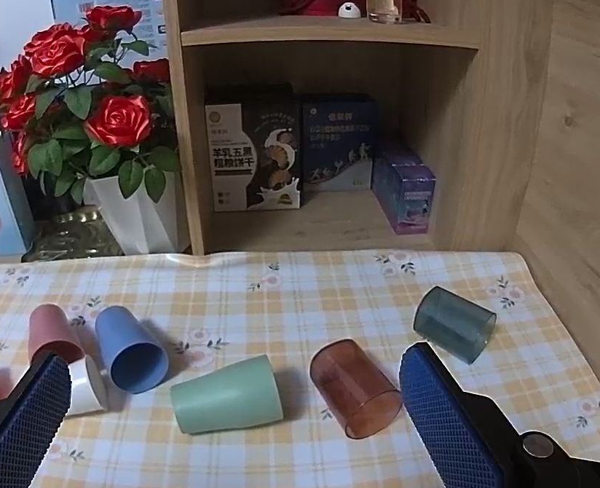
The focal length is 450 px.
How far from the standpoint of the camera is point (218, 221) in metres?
0.859

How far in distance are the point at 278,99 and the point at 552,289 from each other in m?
0.574

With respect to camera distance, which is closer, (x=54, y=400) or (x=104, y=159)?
(x=54, y=400)

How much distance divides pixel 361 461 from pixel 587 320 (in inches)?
14.73

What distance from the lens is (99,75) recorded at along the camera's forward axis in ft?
1.580

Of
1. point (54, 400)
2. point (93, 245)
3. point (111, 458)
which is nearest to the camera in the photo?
point (54, 400)

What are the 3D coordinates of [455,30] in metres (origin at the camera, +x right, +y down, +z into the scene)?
(0.245, -0.316, 0.598)

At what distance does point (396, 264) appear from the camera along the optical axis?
70.9 centimetres

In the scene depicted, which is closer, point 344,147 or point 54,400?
point 54,400

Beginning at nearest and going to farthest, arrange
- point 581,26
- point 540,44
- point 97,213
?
1. point 581,26
2. point 540,44
3. point 97,213

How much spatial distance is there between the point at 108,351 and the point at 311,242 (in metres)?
0.436

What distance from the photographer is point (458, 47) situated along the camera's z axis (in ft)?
2.018

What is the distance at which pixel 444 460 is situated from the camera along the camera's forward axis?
89 millimetres

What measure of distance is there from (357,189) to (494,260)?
14.52 inches

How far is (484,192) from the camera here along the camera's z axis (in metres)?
0.681

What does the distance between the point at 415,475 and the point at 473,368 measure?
175mm

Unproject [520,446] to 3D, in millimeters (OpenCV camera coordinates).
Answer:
(45, 39, 75)

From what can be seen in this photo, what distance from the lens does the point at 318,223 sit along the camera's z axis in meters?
0.858

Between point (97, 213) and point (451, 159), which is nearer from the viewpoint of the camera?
point (451, 159)

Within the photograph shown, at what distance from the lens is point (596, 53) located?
45.5cm

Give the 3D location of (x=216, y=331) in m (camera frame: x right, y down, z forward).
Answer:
(-0.107, 0.114, 0.573)

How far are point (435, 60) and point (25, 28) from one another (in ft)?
2.776

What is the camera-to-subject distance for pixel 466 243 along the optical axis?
2.401ft
